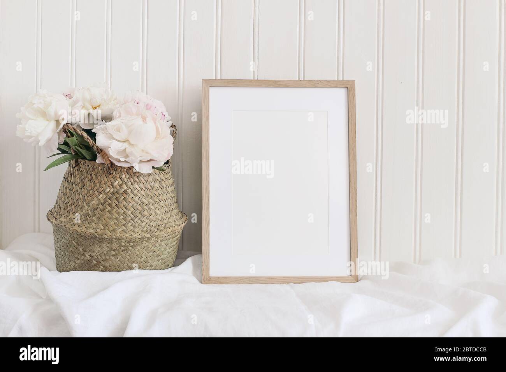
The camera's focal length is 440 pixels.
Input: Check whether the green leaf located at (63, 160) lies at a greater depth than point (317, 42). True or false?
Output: False
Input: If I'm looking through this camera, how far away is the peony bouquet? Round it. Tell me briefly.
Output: Close to 89 cm.
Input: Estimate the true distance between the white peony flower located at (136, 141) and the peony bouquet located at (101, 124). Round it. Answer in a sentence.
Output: They're about 11 cm apart.
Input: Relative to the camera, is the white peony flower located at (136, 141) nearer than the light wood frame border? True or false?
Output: True
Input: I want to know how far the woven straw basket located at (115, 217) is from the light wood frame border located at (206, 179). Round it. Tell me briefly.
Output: Best guess: 21 cm.
